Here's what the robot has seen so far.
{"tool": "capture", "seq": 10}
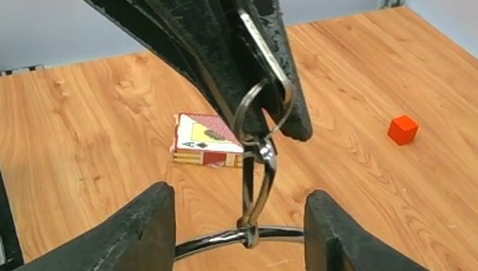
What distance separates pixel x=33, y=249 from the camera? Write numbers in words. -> Twenty inches.
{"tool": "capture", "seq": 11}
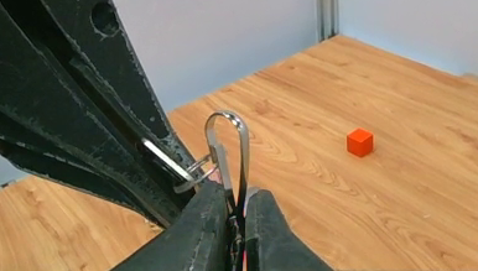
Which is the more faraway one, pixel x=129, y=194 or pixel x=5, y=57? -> Pixel x=129, y=194.
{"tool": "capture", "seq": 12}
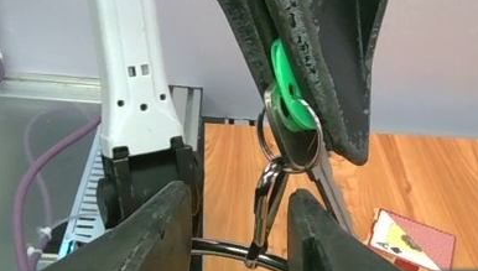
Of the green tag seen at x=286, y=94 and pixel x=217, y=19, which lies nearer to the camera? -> The green tag seen at x=286, y=94.
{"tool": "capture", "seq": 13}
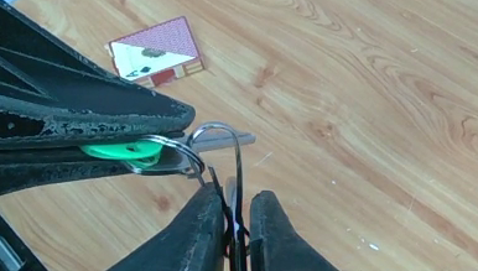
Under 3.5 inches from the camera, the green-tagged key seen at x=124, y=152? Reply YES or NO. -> NO.
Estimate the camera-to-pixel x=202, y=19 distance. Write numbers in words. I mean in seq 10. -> Four inches.
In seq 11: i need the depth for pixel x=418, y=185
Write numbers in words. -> Twenty-five inches.
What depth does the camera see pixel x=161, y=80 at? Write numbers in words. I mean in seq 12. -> Seventeen inches.
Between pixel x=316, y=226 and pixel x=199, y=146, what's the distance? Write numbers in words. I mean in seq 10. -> Nineteen inches.
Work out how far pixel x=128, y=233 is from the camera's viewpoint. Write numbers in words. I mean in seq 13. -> Twenty inches.
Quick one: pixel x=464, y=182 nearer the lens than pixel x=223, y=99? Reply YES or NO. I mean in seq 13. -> YES.
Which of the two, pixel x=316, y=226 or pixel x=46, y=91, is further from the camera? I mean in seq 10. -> Pixel x=46, y=91.
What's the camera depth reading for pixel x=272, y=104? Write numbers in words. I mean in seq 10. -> Five inches.
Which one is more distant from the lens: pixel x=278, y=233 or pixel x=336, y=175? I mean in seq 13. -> Pixel x=336, y=175.
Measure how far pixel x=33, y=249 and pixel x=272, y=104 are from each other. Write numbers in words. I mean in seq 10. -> Seventeen inches.
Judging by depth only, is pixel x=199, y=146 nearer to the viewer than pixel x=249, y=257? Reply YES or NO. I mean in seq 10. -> NO.
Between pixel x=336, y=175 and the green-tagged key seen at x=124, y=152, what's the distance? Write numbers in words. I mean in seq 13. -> Fifteen inches.
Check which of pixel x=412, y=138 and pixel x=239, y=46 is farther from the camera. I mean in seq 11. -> Pixel x=239, y=46.
